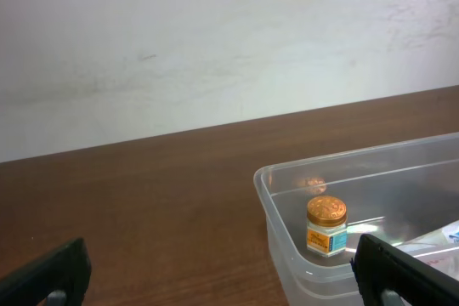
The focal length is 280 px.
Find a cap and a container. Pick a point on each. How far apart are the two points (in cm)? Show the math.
Cap: at (326, 207), depth ≈ 28.2 cm
Container: at (407, 183), depth ≈ 31.6 cm
Offset in the image plane ≈ 10.9 cm
Depth offset = 31.6 − 28.2 = 3.4 cm
Total distance = √(offset in the image plane² + depth offset²) = √(10.9² + 3.4²) = 11.4 cm
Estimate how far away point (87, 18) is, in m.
0.500
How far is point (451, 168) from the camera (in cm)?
31.5
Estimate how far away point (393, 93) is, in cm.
68.5
